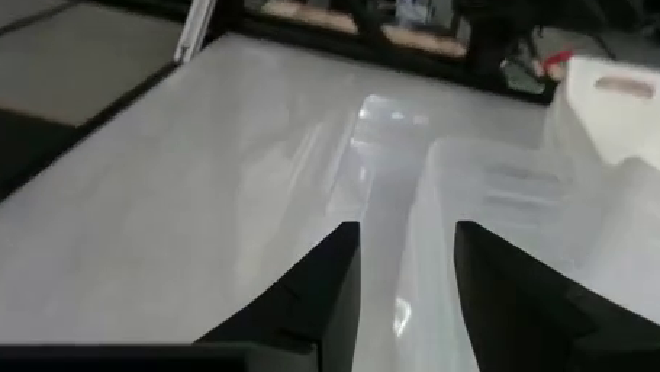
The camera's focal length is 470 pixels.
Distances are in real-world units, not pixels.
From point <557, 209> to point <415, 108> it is 29.8 cm.
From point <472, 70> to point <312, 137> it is 27.8 cm.
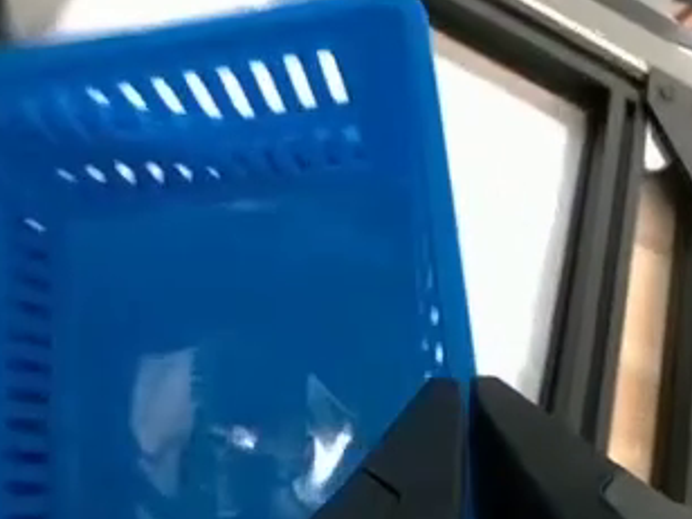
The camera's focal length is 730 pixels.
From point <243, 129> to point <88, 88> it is 3.5 cm.
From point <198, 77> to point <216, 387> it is 7.4 cm.
